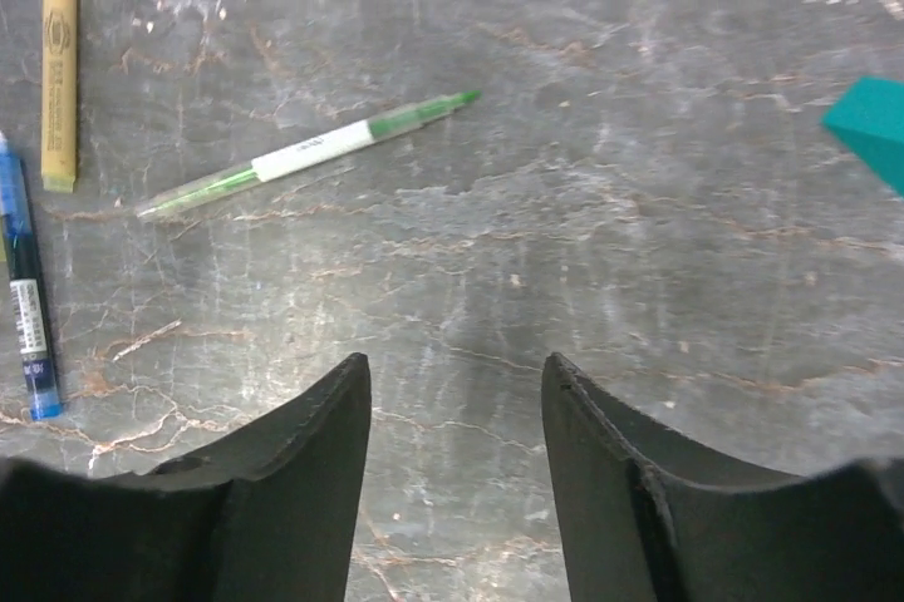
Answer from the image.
To sit at the horizontal centre of the frame, the blue pen located at <23, 253> should move right.
The yellow highlighter located at <63, 144> lies, in relation to the teal block located at <892, 119>, on the left side of it in the image.
The correct sideways move for the gripper to avoid the pale green pen located at <407, 118> is to the right.
the on-screen vertical direction for getting the blue pen located at <23, 253> to the pale green pen located at <407, 118> is up
